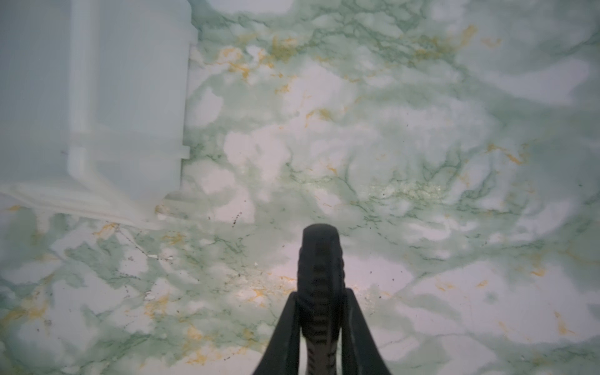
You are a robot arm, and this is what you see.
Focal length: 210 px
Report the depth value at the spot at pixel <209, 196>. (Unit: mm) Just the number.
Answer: 182
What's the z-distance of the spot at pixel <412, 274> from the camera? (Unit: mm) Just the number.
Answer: 163
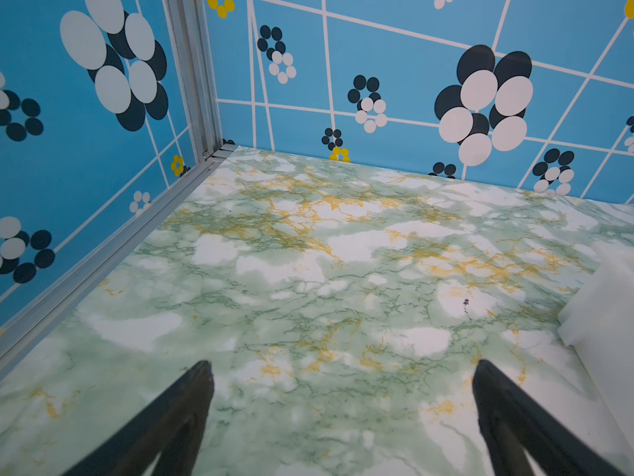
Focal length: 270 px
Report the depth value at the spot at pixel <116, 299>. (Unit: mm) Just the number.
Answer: 235
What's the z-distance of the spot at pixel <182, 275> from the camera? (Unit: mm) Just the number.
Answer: 255
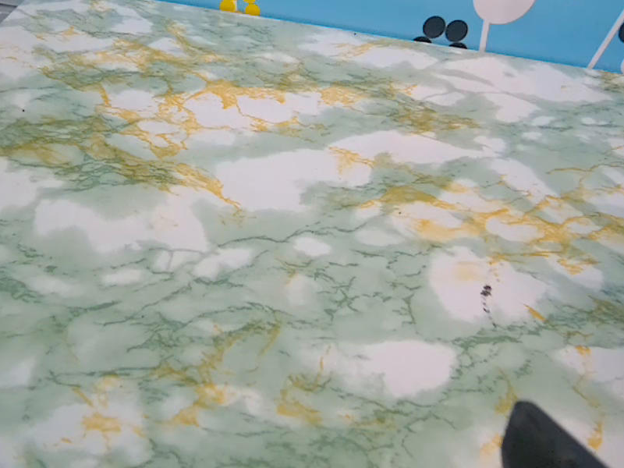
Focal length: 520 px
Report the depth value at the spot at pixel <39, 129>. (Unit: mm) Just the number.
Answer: 282
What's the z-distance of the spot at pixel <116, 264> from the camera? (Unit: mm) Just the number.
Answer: 236
